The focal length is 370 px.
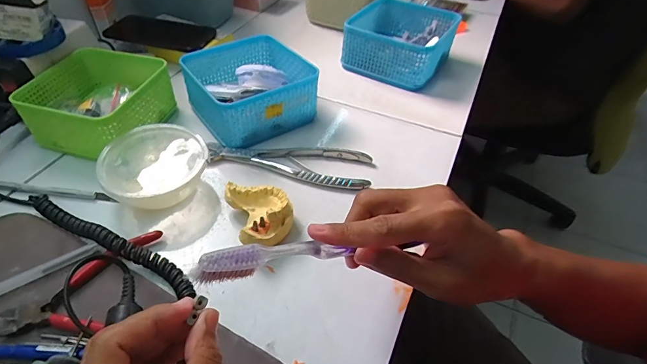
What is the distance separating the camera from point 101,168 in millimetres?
338

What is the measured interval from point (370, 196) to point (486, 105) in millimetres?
931

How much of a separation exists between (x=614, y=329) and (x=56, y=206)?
51.8cm

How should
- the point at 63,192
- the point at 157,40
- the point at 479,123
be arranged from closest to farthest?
1. the point at 63,192
2. the point at 157,40
3. the point at 479,123

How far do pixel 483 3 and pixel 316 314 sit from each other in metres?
0.696

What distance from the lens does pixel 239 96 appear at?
415 millimetres

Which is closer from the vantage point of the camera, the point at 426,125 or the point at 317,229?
the point at 317,229

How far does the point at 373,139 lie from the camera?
0.455 metres

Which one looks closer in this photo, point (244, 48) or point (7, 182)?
point (7, 182)

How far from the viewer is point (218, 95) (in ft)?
1.379

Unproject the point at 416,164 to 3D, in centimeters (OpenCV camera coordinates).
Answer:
(10.2, -1.9, 43.6)

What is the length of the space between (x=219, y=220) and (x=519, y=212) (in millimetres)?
1317

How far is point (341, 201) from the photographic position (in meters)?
0.380

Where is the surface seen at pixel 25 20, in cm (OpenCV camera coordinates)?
(-31.7, -17.2, 37.0)

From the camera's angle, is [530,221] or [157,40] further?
[530,221]

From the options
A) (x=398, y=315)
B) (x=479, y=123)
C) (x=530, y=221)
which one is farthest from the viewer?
(x=530, y=221)

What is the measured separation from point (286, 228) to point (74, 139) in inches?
10.06

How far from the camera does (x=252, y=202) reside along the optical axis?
350 millimetres

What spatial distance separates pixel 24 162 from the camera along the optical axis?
1.257 ft

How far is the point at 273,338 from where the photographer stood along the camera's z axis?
0.915 feet

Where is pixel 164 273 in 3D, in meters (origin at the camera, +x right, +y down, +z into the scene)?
(-0.134, 0.078, 0.300)

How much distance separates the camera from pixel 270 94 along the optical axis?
1.318ft

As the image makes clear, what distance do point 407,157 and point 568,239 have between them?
1.247 m
